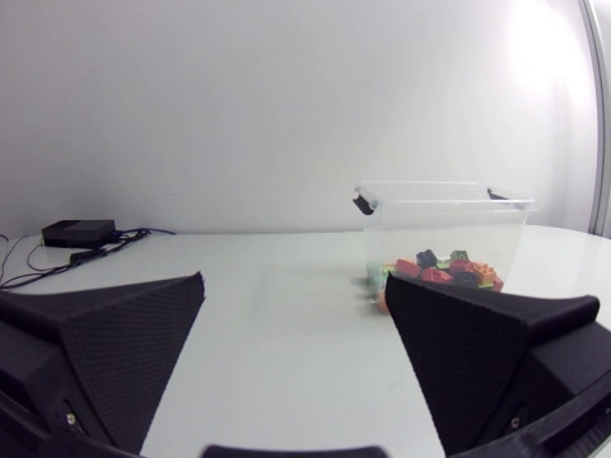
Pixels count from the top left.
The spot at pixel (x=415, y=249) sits 37.4 centimeters from the camera.
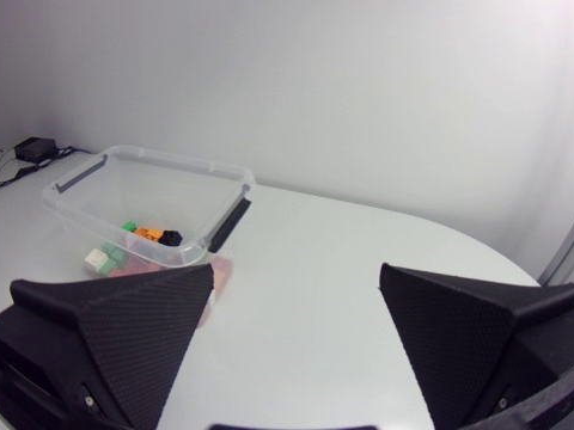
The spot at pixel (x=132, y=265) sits 28.6 centimeters from the camera.
